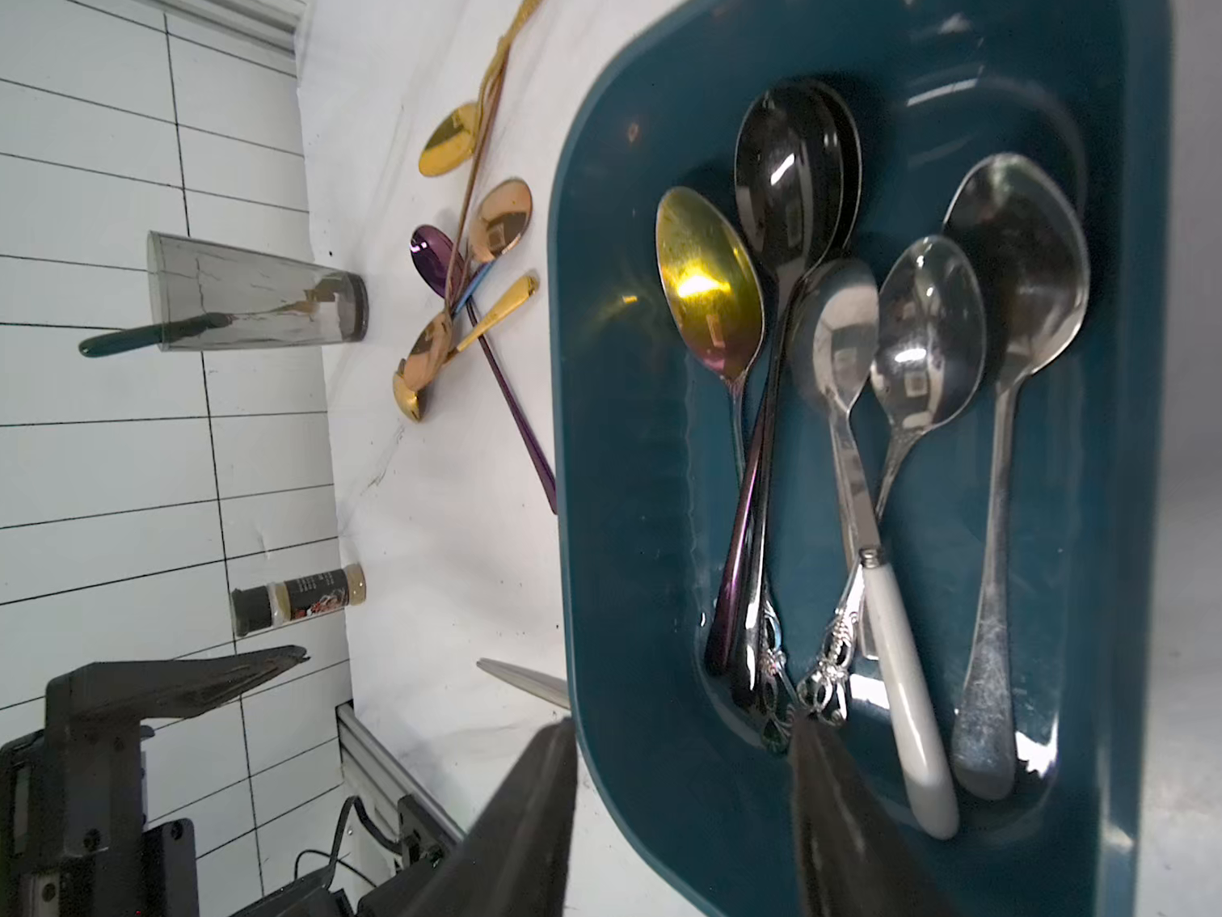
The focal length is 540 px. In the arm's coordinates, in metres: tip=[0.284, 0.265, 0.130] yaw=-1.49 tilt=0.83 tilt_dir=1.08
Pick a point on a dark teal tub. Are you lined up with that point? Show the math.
Dark teal tub: at (980, 57)
Spot straight below the gripper: (905, 603)
Offset right in the picture ≈ 0.021 m
Offset up in the picture ≈ 0.142 m
Picture right, in the arm's axes = (cos(yaw), sin(yaw)) = (cos(-1.49), sin(-1.49)) = (0.081, -0.997)
Picture up, in the arm's axes = (-sin(yaw), cos(yaw)) = (0.997, 0.081)
Move = offset right × picture right + offset up × picture up = 0.021 × (0.081, -0.997) + 0.142 × (0.997, 0.081) = (0.143, -0.009) m
New position = tip + move = (0.284, 0.265) + (0.143, -0.009) = (0.427, 0.256) m
Distance to move = √(0.143² + (-0.009)²) = 0.143 m
Lined up (within 0.02 m)? 0.143 ≥ 0.02, so no
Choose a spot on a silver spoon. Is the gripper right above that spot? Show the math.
Silver spoon: at (1013, 223)
Spot straight below the gripper: (905, 603)
Offset right in the picture ≈ 0.030 m
Offset up in the picture ≈ 0.100 m
Picture right, in the arm's axes = (cos(yaw), sin(yaw)) = (cos(-1.49), sin(-1.49)) = (0.081, -0.997)
Picture up, in the arm's axes = (-sin(yaw), cos(yaw)) = (0.997, 0.081)
Move = offset right × picture right + offset up × picture up = 0.030 × (0.081, -0.997) + 0.100 × (0.997, 0.081) = (0.102, -0.022) m
New position = tip + move = (0.284, 0.265) + (0.102, -0.022) = (0.386, 0.243) m
Distance to move = √(0.102² + (-0.022)²) = 0.104 m
Lined up (within 0.02 m)? 0.104 ≥ 0.02, so no
